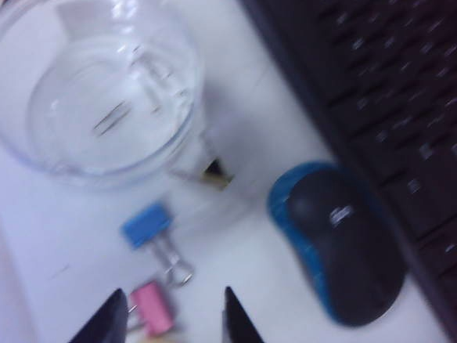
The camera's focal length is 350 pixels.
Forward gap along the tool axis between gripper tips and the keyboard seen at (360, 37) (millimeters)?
Roughly 176 mm.
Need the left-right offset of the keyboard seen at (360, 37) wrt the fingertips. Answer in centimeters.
My estimate is 10 cm right.
